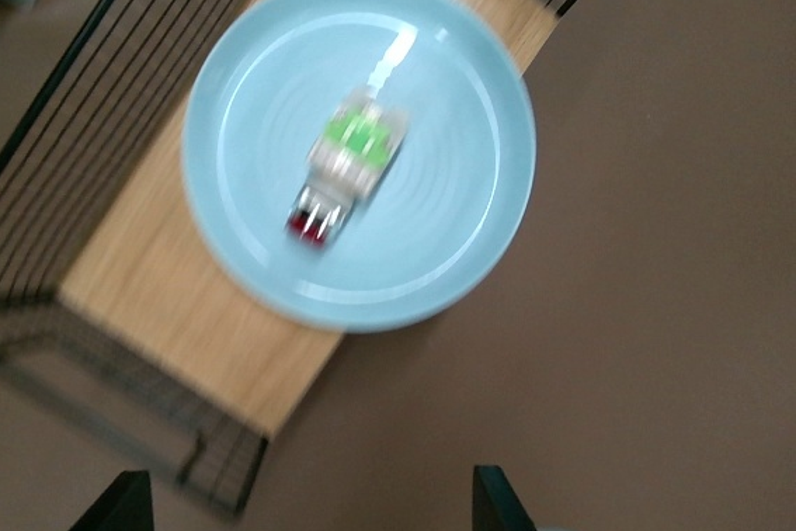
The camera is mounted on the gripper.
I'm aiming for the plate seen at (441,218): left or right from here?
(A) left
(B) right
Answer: B
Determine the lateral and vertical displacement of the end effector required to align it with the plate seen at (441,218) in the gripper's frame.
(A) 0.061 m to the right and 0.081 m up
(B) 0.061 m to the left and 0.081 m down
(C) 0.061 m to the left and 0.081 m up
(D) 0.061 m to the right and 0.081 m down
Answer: A
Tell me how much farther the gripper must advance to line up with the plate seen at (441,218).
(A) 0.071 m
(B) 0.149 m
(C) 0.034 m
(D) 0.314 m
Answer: B
